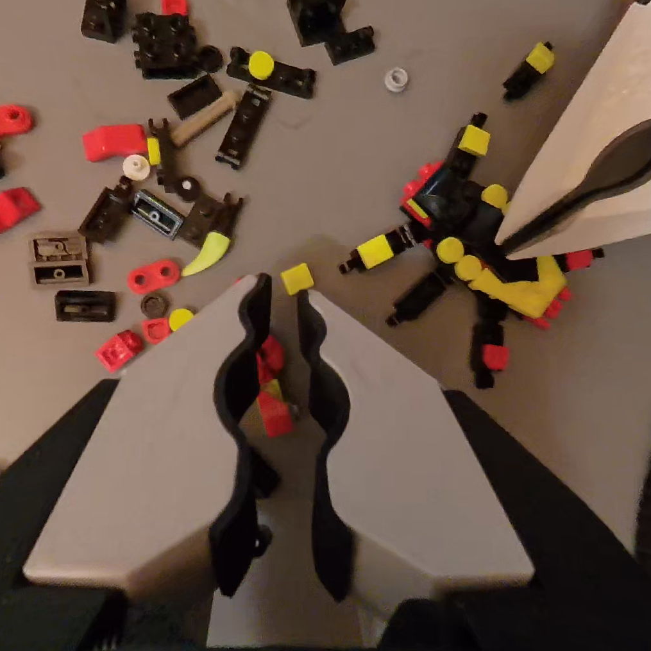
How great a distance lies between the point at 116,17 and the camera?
154 mm

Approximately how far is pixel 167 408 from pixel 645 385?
0.188 m

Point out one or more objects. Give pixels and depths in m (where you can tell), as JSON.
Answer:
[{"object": "small yellow tile", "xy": [295, 279]}, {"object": "black-and-yellow assembly", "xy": [471, 249], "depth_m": 0.169}]

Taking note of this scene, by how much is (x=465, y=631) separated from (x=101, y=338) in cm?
13.0

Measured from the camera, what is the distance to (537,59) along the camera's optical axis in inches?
7.54

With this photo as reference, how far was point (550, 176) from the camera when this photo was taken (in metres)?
0.146

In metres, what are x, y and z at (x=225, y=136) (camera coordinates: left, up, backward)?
(0.033, 0.060, -0.165)

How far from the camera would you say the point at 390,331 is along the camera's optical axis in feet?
0.585

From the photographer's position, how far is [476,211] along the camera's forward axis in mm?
167

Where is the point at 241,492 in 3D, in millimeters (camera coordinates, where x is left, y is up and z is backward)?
(13, -24, -74)

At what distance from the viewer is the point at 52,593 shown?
5.9 centimetres

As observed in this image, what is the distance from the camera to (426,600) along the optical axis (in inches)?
2.50

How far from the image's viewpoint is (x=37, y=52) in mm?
154
